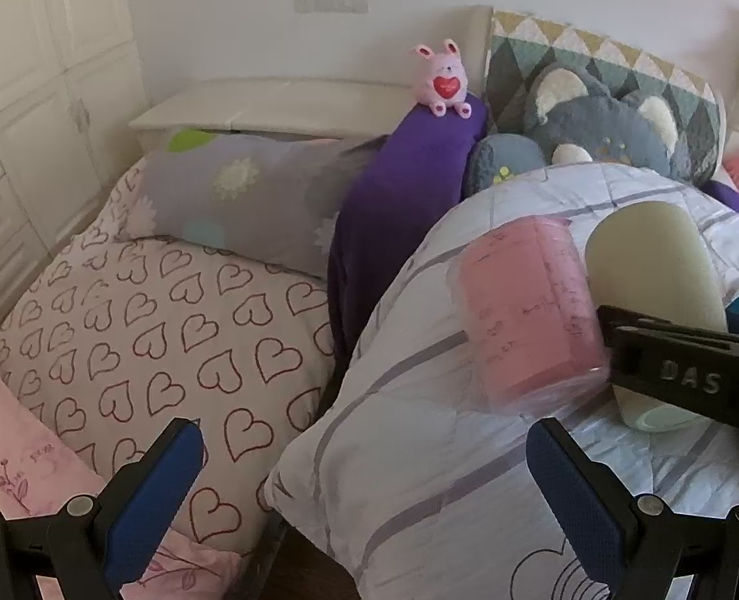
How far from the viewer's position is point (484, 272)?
18.4 cm

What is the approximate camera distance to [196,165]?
901 mm

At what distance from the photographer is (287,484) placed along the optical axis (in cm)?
26.6

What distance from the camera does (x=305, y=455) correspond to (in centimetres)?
23.6

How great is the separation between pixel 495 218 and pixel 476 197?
0.126 feet

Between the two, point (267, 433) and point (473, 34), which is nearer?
point (267, 433)

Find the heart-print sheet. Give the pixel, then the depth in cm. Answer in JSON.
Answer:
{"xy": [165, 335], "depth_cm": 74.0}

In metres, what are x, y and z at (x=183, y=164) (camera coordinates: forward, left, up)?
(0.913, 0.485, 0.358)

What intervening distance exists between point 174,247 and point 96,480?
0.655 metres

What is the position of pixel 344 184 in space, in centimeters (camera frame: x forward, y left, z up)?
(80.3, 5.2, 24.2)

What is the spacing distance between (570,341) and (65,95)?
5.794 ft

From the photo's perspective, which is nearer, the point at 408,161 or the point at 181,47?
the point at 408,161

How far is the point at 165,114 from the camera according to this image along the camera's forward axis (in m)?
1.143

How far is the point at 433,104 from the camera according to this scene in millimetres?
749

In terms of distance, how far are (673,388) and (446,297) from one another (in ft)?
0.476

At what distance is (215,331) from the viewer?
747 millimetres

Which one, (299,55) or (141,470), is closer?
(141,470)

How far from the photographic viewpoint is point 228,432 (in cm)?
60.8
